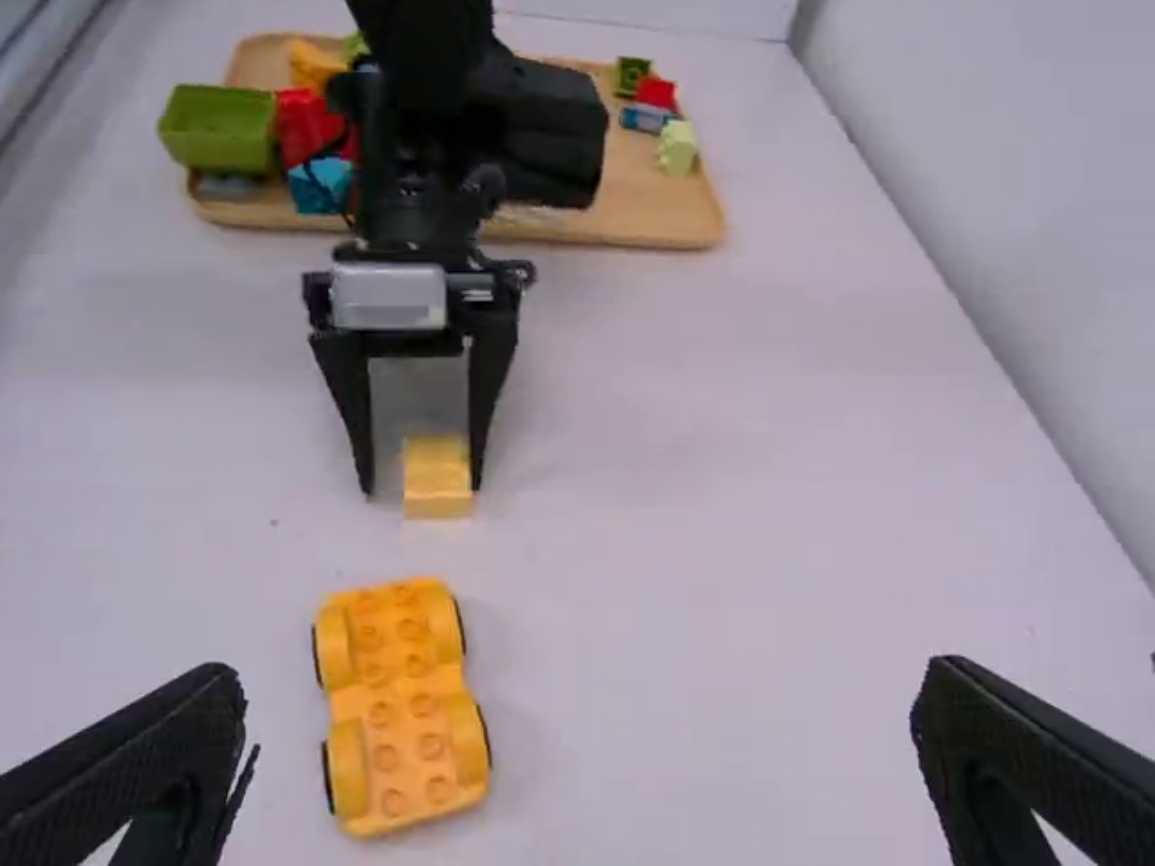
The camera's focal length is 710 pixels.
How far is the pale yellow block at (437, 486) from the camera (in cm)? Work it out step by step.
Actual span: about 4.1 cm
Edge pixels: (437, 437), (437, 518)
Span in the image = 518 - 437 = 81 px
Depth = focal length * actual span / span in the image = 710 * 4.1 / 81 = 35.9 cm
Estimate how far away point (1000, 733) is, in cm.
7.6
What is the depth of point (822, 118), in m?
0.699
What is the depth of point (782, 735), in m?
0.310
